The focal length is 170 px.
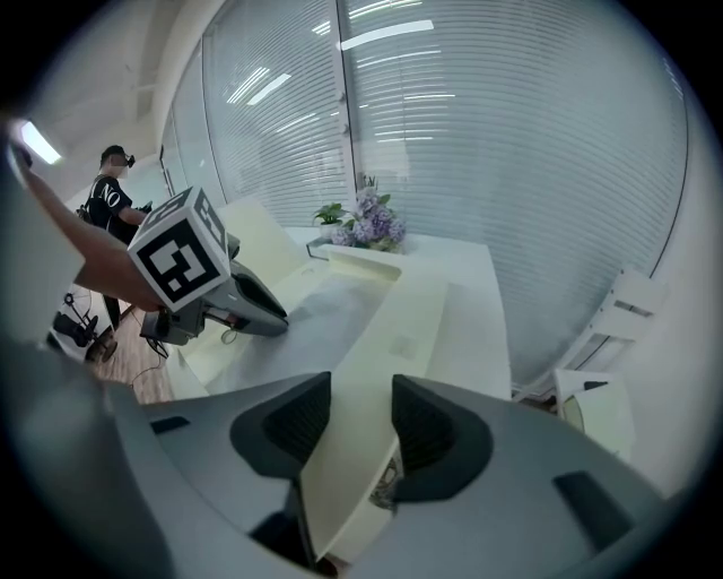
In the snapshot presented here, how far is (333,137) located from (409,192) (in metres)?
0.322

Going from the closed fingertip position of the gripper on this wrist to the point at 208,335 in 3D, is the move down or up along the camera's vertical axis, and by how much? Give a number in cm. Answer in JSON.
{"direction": "down", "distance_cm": 2.6}

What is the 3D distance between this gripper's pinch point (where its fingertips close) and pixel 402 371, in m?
0.044

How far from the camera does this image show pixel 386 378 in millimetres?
122

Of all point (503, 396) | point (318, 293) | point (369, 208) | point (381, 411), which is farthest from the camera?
point (369, 208)

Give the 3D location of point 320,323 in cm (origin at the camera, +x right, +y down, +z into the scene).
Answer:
(-6.1, 5.1, 23.9)

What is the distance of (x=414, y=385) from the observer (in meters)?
0.095

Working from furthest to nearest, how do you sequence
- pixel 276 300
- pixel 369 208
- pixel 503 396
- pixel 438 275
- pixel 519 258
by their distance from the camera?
pixel 519 258 > pixel 369 208 > pixel 276 300 > pixel 438 275 > pixel 503 396

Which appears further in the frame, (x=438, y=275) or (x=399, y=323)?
(x=438, y=275)

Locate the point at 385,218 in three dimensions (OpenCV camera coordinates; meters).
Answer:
(0.049, -0.148, 0.345)

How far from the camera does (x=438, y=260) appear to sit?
369mm

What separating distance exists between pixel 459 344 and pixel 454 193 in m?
0.419

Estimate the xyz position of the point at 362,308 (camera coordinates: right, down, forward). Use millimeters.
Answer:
(-1, 29, 257)

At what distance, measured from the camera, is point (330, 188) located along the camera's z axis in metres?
0.580

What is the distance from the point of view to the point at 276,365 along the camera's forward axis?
187mm

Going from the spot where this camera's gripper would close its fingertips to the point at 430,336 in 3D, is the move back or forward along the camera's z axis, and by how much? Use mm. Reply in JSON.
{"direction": "forward", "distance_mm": 33}

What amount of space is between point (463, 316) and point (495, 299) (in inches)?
3.28

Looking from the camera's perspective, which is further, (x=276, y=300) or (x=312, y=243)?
(x=312, y=243)

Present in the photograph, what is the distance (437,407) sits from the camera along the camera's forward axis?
63mm

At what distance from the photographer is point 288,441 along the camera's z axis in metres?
0.064

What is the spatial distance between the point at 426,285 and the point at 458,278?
0.563 feet

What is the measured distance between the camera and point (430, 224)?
48.8cm

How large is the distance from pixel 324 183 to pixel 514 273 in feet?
2.364

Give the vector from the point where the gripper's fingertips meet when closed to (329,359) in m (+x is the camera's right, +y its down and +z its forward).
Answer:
(-0.033, 0.031, 0.086)

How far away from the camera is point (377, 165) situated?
1.529 ft

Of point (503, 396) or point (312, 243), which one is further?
point (312, 243)

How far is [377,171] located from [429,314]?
0.510 meters
